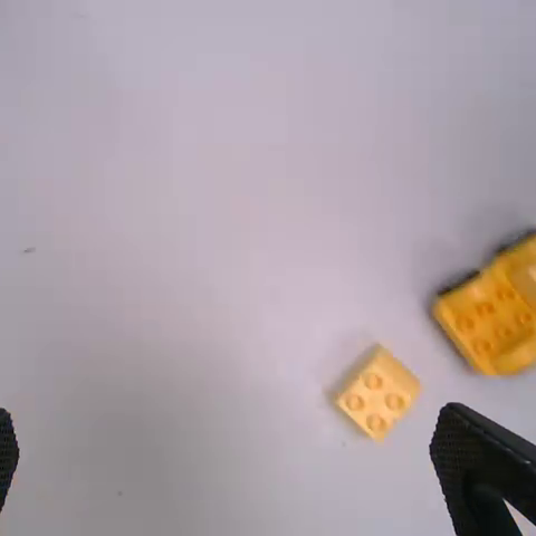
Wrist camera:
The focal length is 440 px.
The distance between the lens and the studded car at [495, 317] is 25.5 cm.
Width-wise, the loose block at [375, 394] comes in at 4.5 cm.
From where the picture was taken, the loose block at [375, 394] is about 24.8 cm away.
